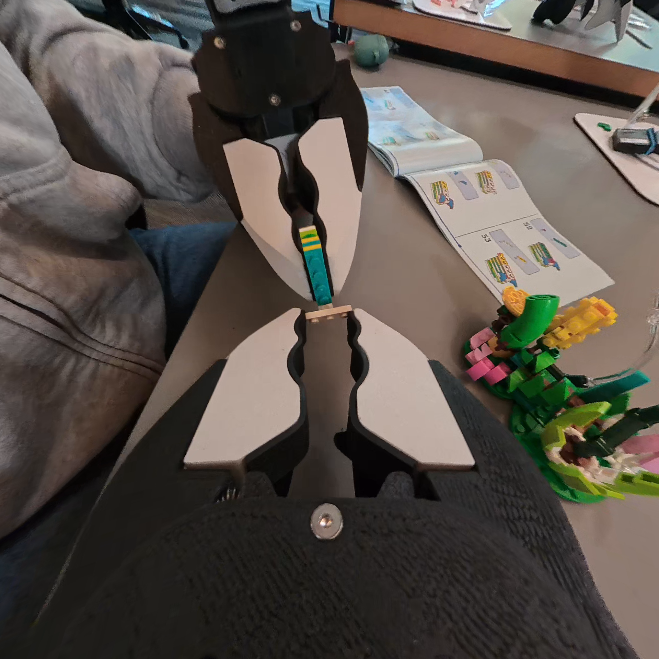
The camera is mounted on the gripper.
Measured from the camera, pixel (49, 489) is 19.8 centimetres away.
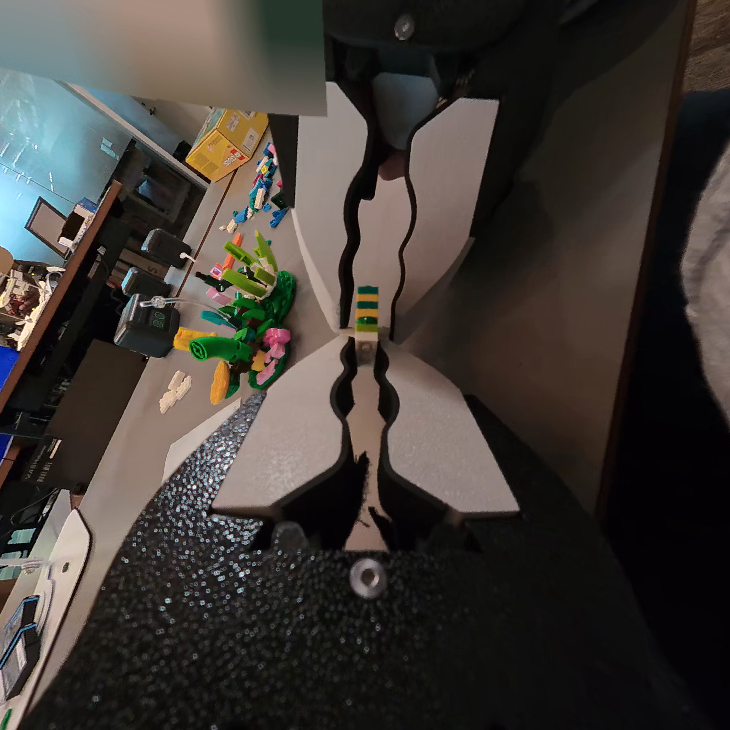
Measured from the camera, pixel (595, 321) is 10.9 centimetres away.
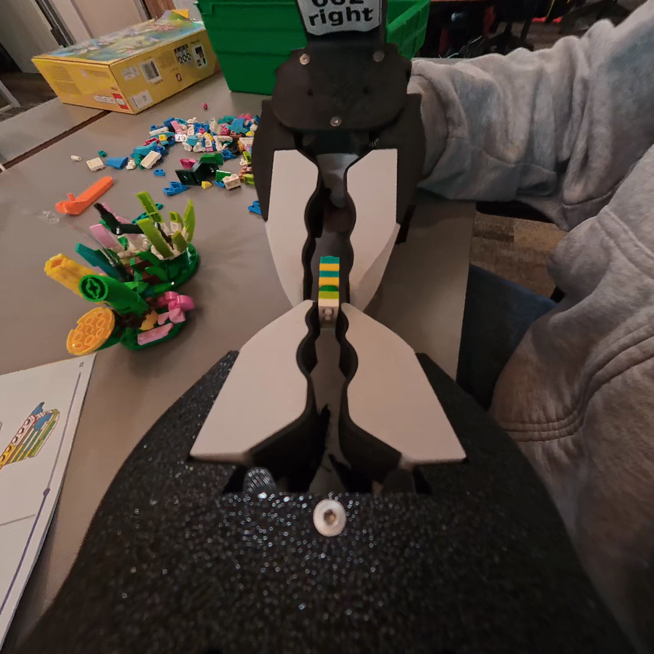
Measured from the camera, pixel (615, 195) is 18.1 centimetres away.
